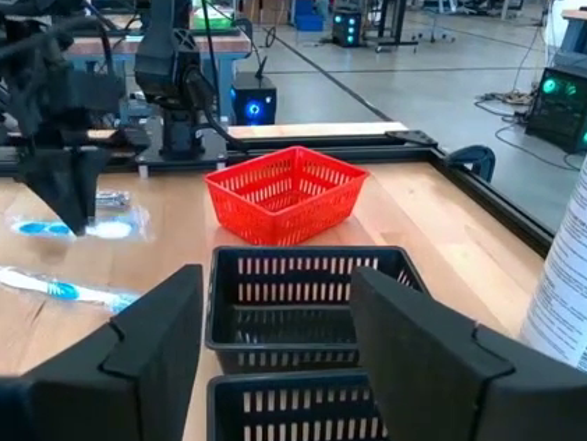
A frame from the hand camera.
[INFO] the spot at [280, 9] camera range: 15.7 feet
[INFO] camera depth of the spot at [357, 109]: 11.1 feet
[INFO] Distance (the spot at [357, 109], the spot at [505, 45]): 10.7 feet
